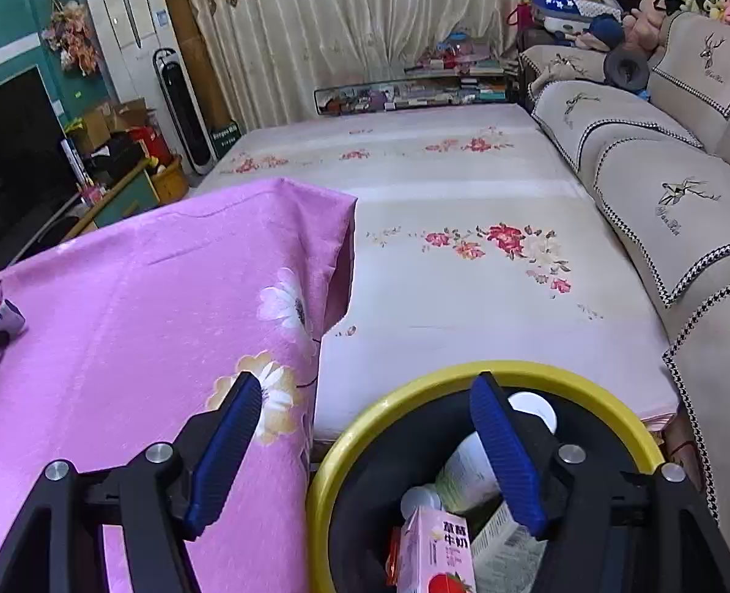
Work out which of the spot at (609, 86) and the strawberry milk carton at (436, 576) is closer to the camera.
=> I'd say the strawberry milk carton at (436, 576).
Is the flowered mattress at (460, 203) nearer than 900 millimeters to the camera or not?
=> No.
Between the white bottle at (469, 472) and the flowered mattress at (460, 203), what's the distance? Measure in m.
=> Roughly 1.092 meters in a straight line.
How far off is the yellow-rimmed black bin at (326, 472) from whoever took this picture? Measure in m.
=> Looks like 0.208 meters.
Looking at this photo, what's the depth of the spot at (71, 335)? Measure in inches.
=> I'd estimate 10.8 inches.
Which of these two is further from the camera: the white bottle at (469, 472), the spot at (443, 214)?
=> That would be the spot at (443, 214).
